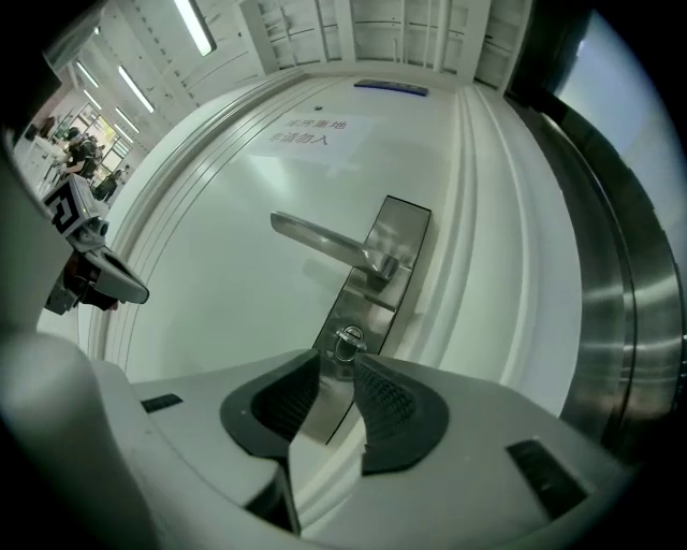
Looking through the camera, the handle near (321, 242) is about 14 cm away.
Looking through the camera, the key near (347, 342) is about 16 cm away.
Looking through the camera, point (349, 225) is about 22 cm away.
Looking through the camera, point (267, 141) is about 33 cm away.
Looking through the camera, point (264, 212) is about 25 cm away.
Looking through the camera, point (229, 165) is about 32 cm away.
